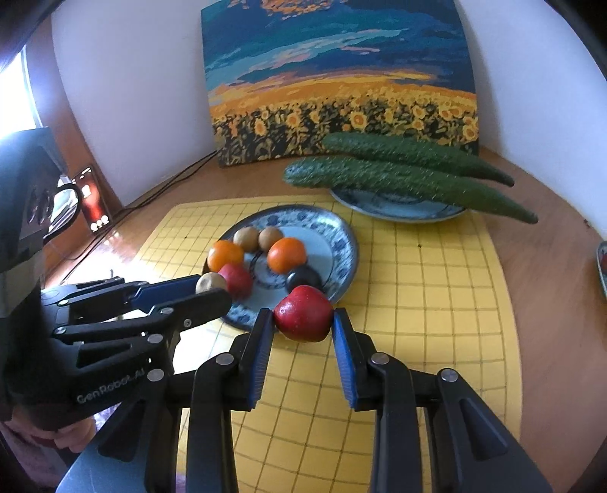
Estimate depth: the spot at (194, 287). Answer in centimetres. Approx. 15.3 centimetres.
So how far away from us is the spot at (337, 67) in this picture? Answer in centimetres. Approx. 29.0 centimetres.
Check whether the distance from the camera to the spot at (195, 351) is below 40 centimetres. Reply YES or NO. YES.
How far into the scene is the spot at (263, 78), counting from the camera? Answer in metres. Approx. 0.323 metres.
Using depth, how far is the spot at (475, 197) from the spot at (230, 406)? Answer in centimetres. Approx. 23.6 centimetres.
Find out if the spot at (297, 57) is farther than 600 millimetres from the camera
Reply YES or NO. NO.
